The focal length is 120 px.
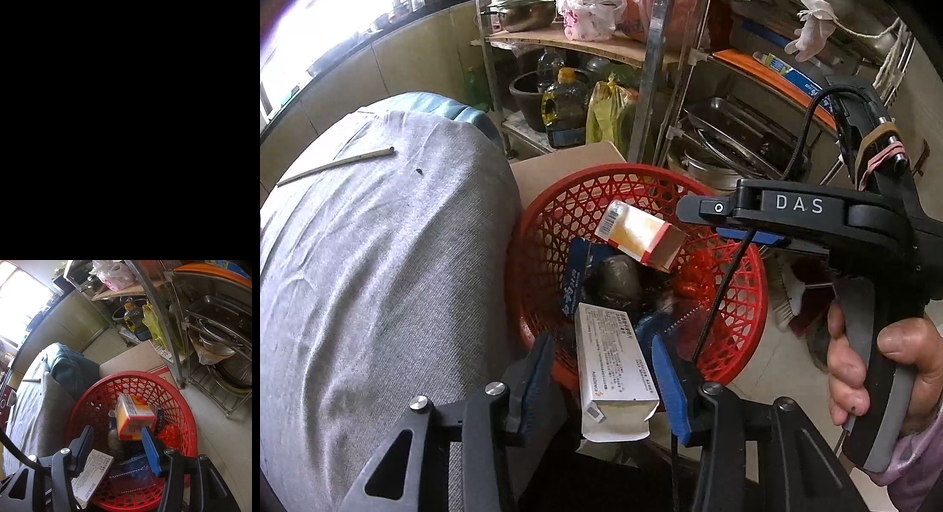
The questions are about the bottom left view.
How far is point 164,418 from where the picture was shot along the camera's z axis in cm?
22.0

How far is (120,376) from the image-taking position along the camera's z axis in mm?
217

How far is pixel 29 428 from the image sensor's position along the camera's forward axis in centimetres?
22.3

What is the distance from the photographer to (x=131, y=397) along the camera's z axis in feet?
0.736

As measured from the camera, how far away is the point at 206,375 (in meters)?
0.589

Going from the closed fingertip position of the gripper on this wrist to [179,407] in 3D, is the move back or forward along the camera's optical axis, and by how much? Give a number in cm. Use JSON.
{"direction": "forward", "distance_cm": 2.4}

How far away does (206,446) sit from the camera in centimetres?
45.9

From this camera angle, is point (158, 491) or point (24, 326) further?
point (24, 326)

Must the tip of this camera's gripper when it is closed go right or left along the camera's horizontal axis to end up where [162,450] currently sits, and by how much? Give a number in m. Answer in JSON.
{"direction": "right", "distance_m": 0.037}

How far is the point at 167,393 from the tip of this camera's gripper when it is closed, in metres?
0.095

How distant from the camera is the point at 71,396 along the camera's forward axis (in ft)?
0.800

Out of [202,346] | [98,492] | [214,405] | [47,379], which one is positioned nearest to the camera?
[98,492]

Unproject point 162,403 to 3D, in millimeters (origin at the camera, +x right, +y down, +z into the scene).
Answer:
(66, 31, 206)

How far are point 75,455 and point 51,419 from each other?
16.4 centimetres

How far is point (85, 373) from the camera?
35.0cm

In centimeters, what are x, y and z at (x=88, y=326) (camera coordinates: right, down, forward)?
(-46.4, -77.7, 133.5)

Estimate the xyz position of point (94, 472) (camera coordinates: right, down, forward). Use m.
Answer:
(-0.052, 0.148, 0.159)

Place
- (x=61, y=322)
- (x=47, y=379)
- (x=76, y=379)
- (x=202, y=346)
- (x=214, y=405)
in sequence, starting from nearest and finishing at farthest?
(x=47, y=379)
(x=76, y=379)
(x=202, y=346)
(x=214, y=405)
(x=61, y=322)

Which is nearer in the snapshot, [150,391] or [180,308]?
[150,391]

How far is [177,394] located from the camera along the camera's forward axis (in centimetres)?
15.1

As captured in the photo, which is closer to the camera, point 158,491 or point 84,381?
point 158,491

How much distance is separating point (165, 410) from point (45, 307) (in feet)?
6.106

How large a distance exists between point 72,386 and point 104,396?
8.1 cm

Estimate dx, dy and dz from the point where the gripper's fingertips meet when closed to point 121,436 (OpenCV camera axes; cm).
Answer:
(0.3, 3.4, 5.7)

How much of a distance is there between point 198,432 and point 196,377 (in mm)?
313

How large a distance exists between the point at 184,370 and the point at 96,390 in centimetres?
54.8

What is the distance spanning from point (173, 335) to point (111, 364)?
26.3 centimetres
